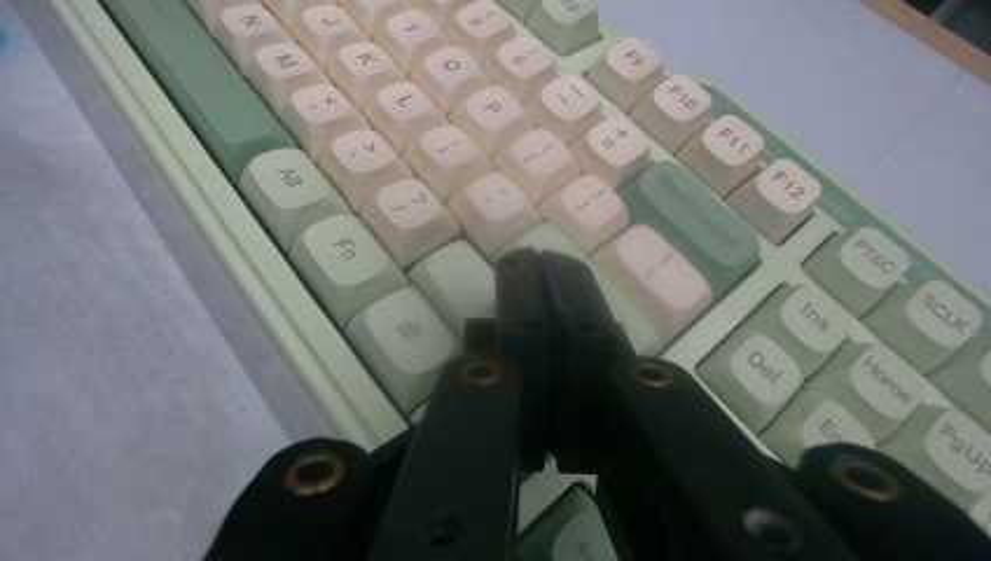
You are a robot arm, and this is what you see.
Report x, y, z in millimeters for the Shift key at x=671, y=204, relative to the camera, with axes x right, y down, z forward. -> (46, -19, 126)
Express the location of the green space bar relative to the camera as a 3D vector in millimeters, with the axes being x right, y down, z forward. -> (-64, -42, 122)
